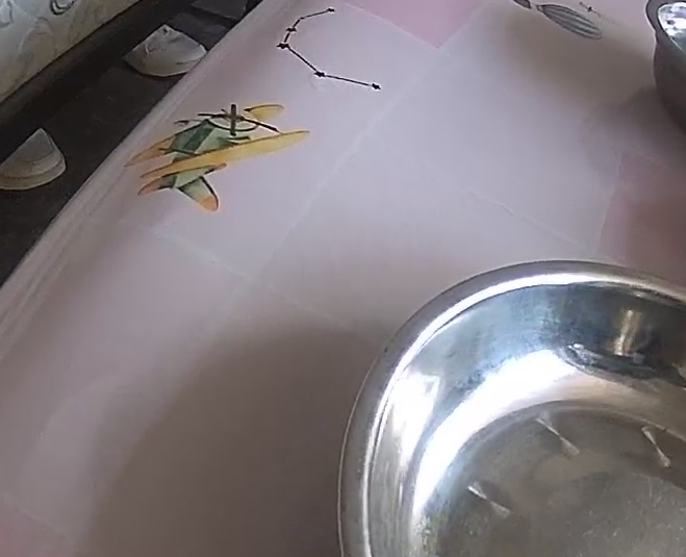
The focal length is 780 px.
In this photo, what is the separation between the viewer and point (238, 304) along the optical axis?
23.5cm

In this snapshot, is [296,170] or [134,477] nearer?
[134,477]

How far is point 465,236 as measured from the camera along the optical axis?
0.28 meters

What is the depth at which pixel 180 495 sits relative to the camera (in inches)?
7.41

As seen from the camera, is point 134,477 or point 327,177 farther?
point 327,177

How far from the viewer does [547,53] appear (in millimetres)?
422

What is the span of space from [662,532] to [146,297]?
0.16m

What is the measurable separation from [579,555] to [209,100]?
0.22 meters

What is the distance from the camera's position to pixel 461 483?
0.593ft

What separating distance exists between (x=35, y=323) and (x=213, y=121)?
0.11 m

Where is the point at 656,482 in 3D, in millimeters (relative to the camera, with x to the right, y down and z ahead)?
(86, 55, 196)

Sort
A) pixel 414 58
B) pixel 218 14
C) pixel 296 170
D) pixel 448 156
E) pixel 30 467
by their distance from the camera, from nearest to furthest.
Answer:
1. pixel 30 467
2. pixel 296 170
3. pixel 448 156
4. pixel 414 58
5. pixel 218 14

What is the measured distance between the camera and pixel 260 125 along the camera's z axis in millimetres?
296

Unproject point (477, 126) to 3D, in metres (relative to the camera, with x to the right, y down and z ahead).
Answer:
(0.058, -0.069, 0.342)

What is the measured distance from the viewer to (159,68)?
1142 mm

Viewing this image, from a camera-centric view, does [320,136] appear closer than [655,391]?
No

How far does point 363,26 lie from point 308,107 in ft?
0.29

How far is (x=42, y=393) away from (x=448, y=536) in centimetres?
11.6

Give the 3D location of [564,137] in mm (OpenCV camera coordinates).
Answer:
(103, -70, 358)

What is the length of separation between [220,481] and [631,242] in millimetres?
207

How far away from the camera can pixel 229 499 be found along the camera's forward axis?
19.0 centimetres

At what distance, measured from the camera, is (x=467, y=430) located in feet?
0.62

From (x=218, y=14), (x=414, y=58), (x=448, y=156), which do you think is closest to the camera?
(x=448, y=156)
